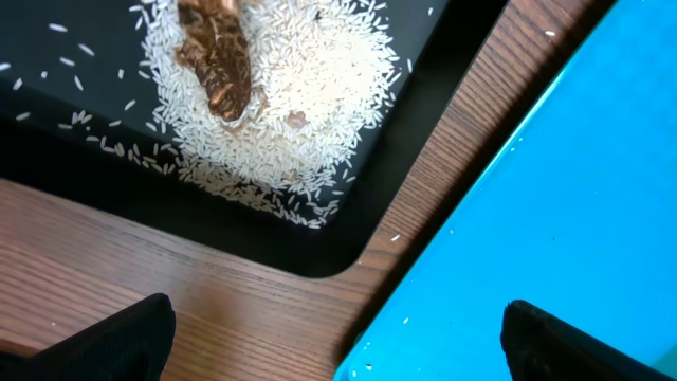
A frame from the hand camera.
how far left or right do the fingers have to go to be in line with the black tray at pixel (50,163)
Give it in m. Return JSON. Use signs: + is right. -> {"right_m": -0.139}
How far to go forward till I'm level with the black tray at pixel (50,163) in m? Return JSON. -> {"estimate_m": 0.082}
